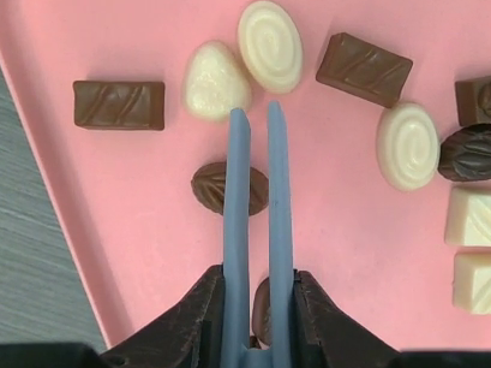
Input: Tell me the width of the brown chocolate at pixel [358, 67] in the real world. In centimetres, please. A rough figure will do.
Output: About 2 centimetres.
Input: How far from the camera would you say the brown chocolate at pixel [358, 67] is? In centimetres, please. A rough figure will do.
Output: About 19 centimetres.
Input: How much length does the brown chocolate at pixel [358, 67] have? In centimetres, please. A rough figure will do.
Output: About 4 centimetres.
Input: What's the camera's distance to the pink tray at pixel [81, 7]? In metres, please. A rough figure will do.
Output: About 0.20 metres.
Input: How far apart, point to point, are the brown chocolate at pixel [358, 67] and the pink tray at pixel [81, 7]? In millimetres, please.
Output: About 119 millimetres.
